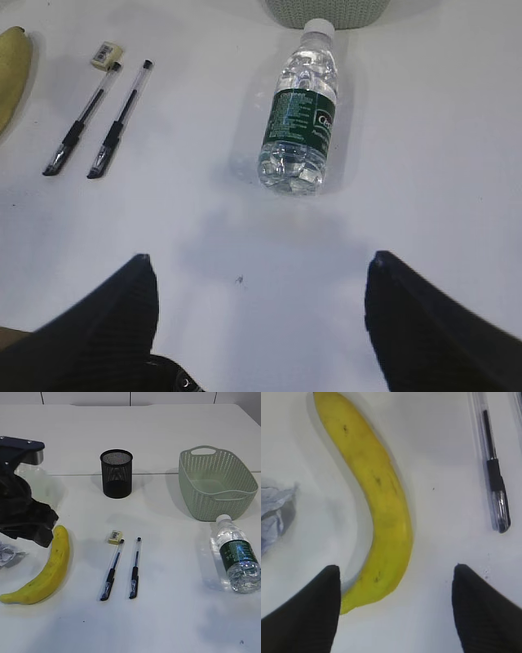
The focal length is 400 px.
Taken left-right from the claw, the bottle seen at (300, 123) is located 41 millimeters to the right.
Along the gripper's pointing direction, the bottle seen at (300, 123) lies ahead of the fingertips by 234 millimeters.
